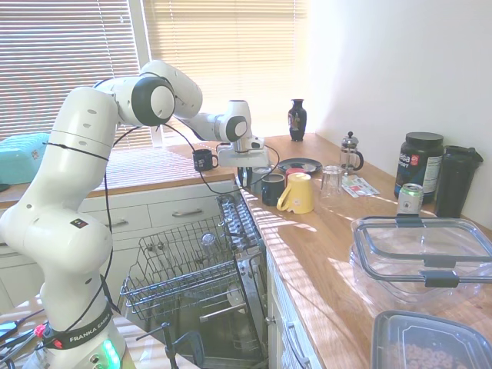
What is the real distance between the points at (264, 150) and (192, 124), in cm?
27.6
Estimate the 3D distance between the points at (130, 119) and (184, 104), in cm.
16.9
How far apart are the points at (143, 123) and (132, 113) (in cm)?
3.0
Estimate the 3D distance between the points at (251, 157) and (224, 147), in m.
0.112
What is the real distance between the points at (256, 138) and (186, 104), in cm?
38.4
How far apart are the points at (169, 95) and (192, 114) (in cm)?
18.1
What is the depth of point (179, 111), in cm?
79.4
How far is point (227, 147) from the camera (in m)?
1.151
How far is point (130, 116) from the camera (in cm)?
64.3
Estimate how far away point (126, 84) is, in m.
0.629
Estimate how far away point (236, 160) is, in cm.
115.6
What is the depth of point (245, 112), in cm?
105.2
